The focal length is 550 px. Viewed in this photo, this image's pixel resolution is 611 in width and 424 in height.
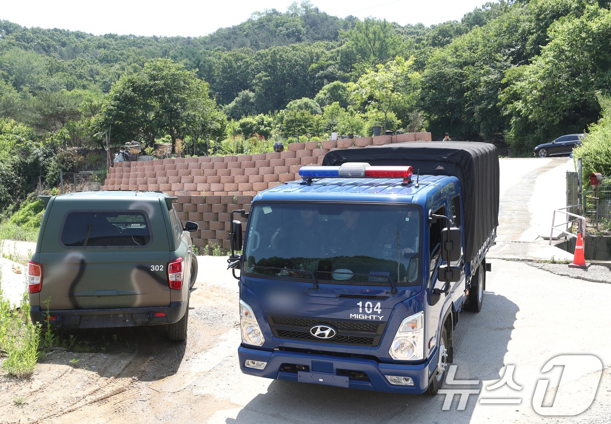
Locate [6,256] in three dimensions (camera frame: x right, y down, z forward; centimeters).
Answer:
(-677, 101, 1245)

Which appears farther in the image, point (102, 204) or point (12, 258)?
point (12, 258)

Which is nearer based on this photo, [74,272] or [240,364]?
[240,364]

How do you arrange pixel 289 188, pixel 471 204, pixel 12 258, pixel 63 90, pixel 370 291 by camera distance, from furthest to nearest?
pixel 63 90, pixel 12 258, pixel 471 204, pixel 289 188, pixel 370 291

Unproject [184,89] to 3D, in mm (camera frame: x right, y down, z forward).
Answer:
(-9253, -9353, 42000)

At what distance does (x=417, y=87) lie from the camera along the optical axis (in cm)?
5806

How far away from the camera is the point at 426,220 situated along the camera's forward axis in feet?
16.1

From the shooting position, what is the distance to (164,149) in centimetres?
4156

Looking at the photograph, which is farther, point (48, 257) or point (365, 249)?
point (48, 257)

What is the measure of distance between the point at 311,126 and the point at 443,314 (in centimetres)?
5238

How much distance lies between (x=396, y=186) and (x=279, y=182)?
12.9 meters

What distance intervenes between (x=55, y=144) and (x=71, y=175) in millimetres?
7428

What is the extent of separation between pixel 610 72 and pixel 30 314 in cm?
3970

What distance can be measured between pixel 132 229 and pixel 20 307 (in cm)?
258

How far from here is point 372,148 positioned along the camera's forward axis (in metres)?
7.64

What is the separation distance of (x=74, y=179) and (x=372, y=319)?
33253 millimetres

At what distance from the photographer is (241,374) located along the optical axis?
6301mm

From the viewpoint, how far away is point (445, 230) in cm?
492

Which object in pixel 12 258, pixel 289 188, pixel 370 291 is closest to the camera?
pixel 370 291

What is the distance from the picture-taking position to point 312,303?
15.9ft

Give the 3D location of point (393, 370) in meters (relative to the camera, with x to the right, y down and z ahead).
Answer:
(0.75, 1.34, 4.67)

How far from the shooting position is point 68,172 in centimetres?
4109

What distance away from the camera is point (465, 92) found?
5459cm
